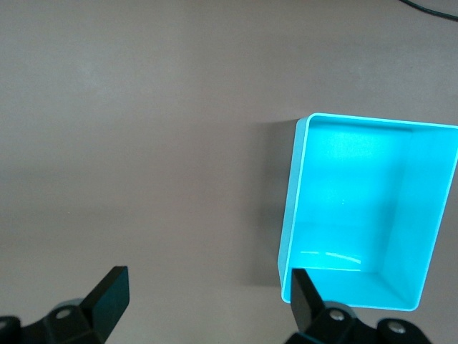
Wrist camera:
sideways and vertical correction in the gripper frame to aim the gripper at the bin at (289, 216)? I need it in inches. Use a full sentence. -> Aligning the claw with the bin at (289, 216) in gripper coordinates takes 4.5 inches right and 2.0 inches down.
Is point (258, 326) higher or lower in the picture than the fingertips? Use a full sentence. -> In the picture, point (258, 326) appears lower than the fingertips.
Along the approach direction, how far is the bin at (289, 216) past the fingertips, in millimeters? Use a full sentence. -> The forward offset of the bin at (289, 216) from the gripper's fingertips along the approach axis is 310 millimeters.
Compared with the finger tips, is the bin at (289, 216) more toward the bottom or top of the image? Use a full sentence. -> The bin at (289, 216) is closer to the top edge than the finger tips.
